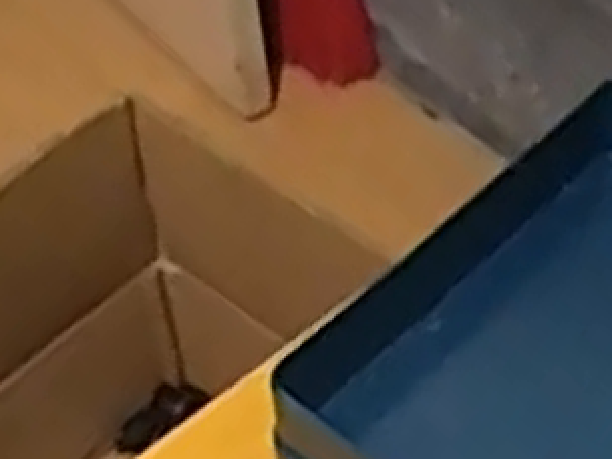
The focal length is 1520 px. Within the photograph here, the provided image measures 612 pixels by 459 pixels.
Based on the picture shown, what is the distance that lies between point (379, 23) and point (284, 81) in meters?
0.096

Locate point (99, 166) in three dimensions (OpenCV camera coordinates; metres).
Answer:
(-0.111, -0.034, 0.841)

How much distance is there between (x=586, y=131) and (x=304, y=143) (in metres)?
0.824

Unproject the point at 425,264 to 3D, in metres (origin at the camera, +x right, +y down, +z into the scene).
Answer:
(0.032, 0.009, 0.402)

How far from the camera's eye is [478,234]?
1.352 feet

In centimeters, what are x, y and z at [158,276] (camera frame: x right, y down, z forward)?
(-9.0, 2.9, 94.1)

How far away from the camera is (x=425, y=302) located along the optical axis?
41.0 centimetres

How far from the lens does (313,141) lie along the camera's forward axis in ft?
4.119

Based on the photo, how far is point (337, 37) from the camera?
1237 mm

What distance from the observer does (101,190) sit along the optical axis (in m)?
0.852

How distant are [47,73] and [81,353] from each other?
685 mm

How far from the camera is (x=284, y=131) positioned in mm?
1246

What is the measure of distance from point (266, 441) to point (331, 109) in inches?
34.53

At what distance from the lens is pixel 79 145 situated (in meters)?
0.817

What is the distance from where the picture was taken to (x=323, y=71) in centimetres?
125.1

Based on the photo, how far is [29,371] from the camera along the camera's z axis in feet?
2.924
